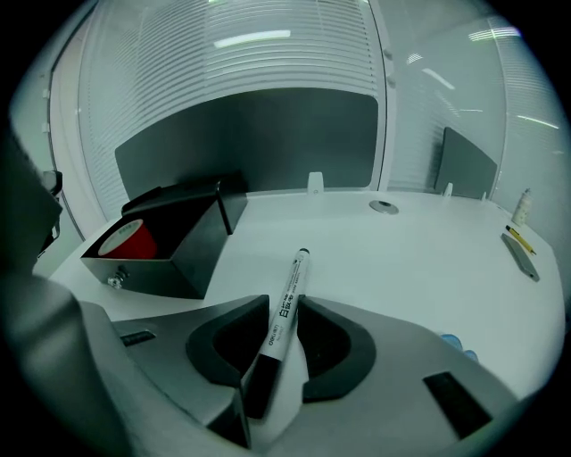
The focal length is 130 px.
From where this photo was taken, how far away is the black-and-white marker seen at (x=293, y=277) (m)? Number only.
0.119
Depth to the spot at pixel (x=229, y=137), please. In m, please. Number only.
0.259
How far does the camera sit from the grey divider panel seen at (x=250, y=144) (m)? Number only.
0.270
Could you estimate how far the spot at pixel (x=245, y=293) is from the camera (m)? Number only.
0.116
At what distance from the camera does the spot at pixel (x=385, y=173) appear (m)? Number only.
0.330
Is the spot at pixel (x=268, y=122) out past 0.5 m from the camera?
No.
